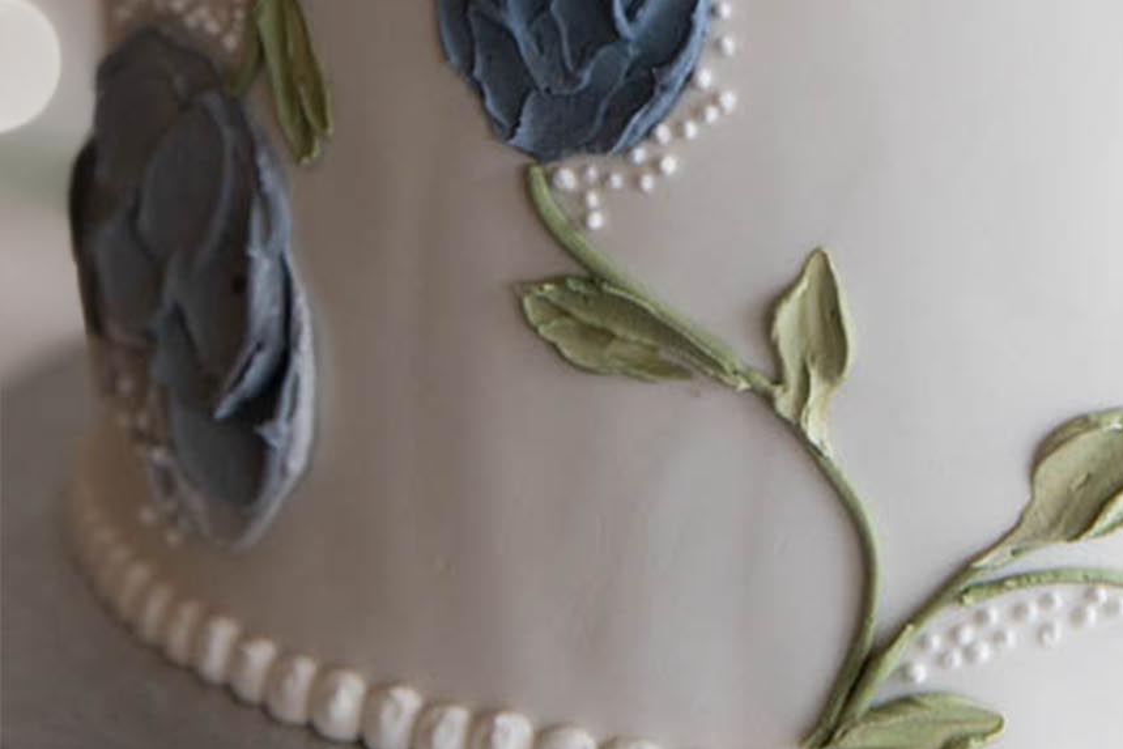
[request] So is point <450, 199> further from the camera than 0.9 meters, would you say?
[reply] no
